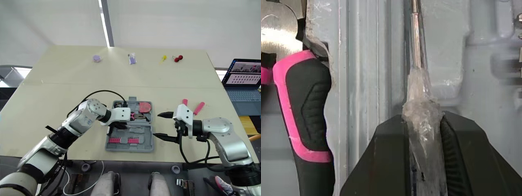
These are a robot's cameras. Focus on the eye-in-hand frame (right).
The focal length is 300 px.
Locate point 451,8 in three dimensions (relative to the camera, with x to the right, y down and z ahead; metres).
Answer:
(0.023, -0.035, 0.115)

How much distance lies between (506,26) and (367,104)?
0.206ft

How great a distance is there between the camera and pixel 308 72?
0.117 meters

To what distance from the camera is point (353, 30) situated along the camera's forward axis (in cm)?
11.7

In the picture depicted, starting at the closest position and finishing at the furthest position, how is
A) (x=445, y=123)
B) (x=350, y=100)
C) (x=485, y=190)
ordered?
(x=485, y=190) → (x=445, y=123) → (x=350, y=100)

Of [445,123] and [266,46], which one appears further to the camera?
[266,46]

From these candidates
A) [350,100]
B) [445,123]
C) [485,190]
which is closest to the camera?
[485,190]

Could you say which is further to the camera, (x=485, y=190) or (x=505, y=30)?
(x=505, y=30)

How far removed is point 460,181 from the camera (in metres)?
0.068

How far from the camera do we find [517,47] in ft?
0.399

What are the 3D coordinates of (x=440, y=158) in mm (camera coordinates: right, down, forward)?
(15, 19, 91)

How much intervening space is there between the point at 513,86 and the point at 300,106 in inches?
3.35

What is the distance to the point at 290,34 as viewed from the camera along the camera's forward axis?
0.121 m

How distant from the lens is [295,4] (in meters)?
0.123

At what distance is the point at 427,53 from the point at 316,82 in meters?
0.044

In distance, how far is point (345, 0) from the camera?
0.388ft

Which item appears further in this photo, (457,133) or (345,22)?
(345,22)

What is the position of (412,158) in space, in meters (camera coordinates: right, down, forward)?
(0.006, 0.019, 0.093)

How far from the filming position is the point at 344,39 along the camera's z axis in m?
0.117

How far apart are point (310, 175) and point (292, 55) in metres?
0.046

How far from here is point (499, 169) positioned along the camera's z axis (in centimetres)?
6.8

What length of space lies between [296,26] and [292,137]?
0.143 ft

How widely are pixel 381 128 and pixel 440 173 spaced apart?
0.022 m
